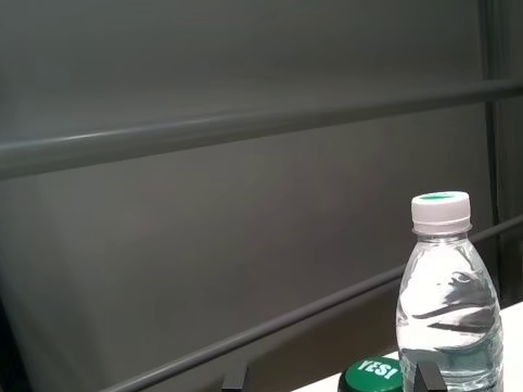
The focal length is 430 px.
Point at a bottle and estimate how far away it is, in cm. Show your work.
Location: (447, 313)
Endpoints: (396, 331), (501, 322)
Span in pixels = sqrt((501 - 396)^2 + (331 - 322)^2) = 105 px
True span: about 5.8 cm
Depth = focal length * true span / span in pixels = 430 * 5.8 / 105 = 23.8 cm
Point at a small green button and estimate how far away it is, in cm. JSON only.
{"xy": [374, 378], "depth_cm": 40.5}
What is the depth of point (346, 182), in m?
1.040
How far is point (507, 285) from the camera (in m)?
1.451
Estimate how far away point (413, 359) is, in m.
0.243
